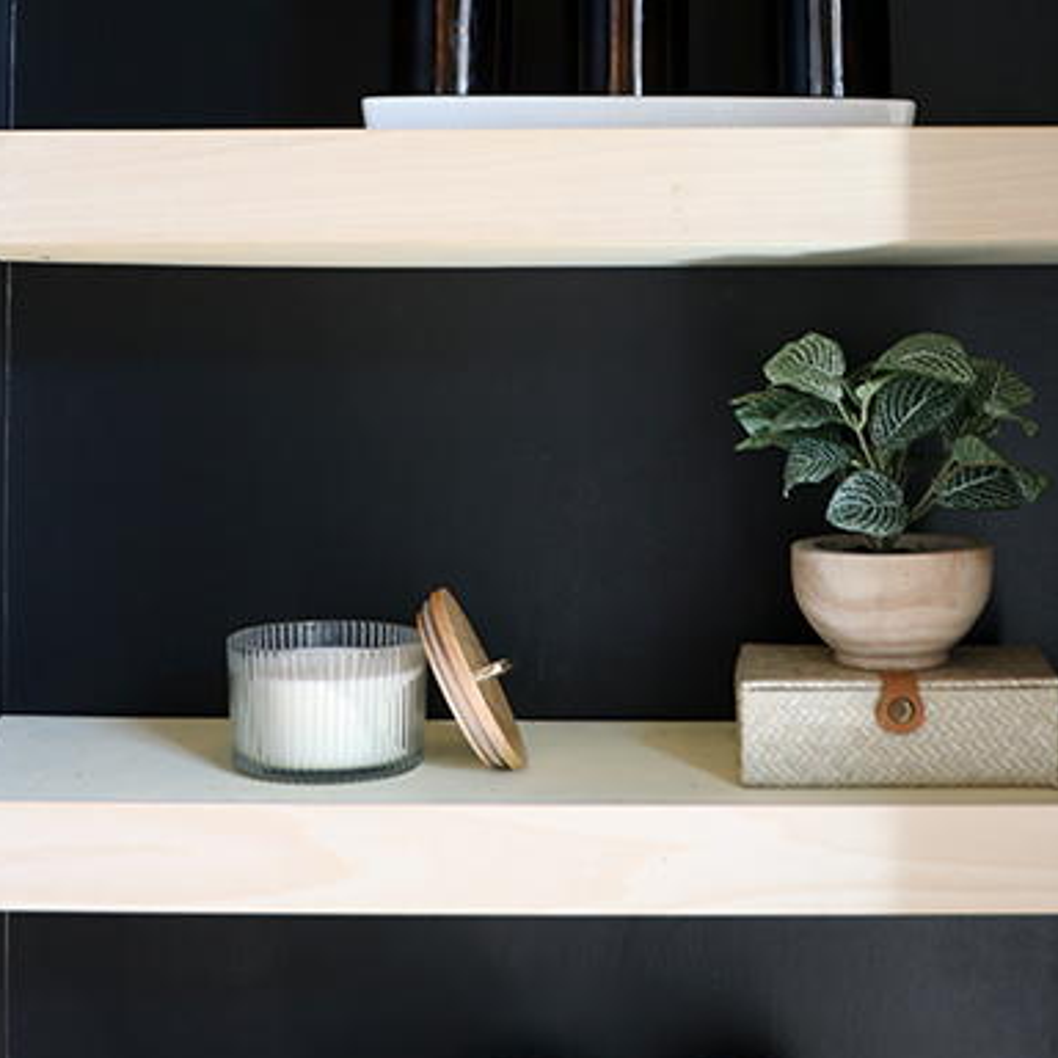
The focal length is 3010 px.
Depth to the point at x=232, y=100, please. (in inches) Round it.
72 in
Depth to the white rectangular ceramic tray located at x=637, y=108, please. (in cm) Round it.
165 cm
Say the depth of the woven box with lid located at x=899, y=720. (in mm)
1628 mm
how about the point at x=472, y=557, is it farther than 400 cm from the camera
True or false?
false
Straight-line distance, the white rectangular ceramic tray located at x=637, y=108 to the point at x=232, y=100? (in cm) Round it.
31 cm
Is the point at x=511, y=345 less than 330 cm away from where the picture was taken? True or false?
true
